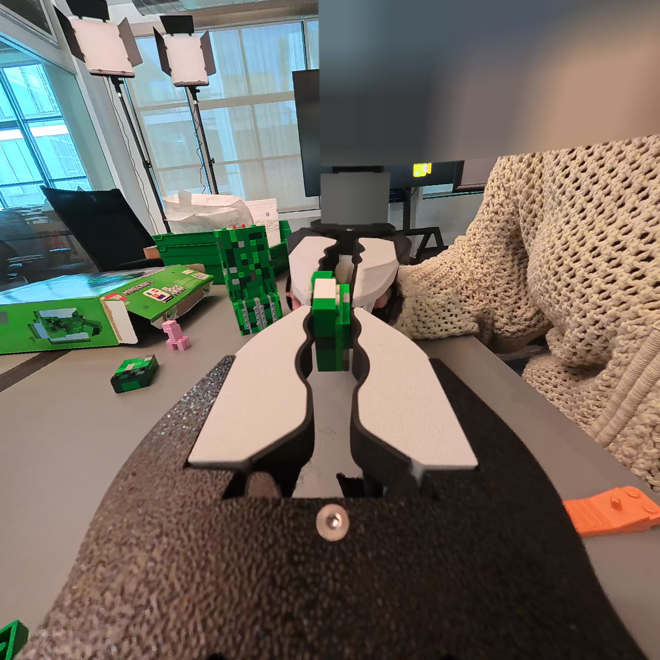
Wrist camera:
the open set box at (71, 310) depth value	39 cm
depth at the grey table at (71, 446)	23 cm
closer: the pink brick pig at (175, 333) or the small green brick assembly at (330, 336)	the small green brick assembly
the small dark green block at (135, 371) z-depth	30 cm
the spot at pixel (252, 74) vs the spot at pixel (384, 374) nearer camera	the spot at pixel (384, 374)
